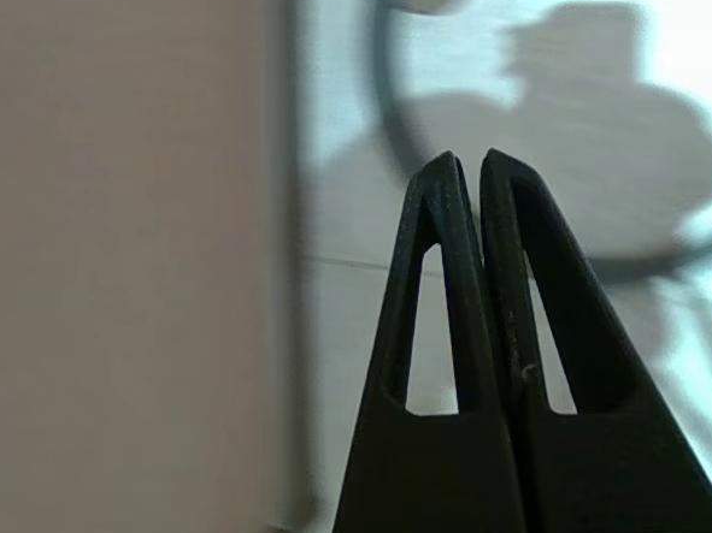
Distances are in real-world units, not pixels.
The straight-line distance between the point at (666, 244) and the point at (204, 53) is 262 millimeters.
Ranking the point at (283, 501) and the point at (177, 220) by depth, the farther comes out as the point at (283, 501).
From the look of it, the point at (666, 244) is 401 millimeters from the camera.
The camera sees the point at (494, 4) at a depth of 425 millimeters.
